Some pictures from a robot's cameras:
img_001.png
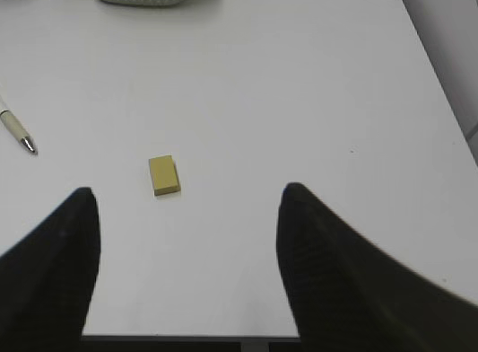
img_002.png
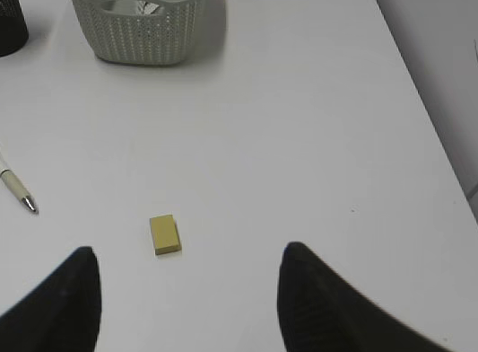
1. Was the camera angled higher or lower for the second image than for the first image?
higher
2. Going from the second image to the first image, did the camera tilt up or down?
down
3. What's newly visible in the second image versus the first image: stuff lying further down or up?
up
